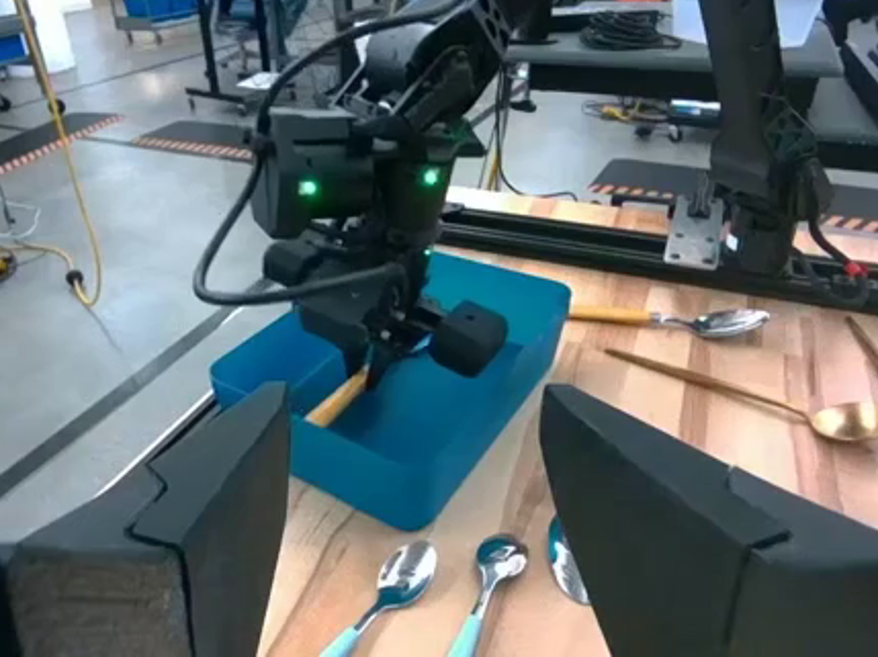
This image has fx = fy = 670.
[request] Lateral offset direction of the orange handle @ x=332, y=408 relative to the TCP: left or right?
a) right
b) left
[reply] b)
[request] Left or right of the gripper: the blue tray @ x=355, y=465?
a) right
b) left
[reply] b)
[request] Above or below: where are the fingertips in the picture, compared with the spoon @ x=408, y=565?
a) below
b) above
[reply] b)
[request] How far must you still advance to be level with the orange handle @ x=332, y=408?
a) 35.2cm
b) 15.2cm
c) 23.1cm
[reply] a)
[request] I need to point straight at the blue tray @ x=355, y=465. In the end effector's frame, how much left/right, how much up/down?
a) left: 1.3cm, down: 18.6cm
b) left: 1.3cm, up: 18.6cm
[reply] a)
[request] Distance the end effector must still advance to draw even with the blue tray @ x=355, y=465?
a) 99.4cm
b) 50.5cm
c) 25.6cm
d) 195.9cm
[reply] c)
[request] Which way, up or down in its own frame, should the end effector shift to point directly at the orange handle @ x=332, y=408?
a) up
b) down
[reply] b)
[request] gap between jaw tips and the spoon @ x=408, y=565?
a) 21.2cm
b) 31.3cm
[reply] b)
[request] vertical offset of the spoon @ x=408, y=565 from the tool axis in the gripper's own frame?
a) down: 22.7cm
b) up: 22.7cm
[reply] a)
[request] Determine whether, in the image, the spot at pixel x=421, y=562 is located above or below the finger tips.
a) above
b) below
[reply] b)
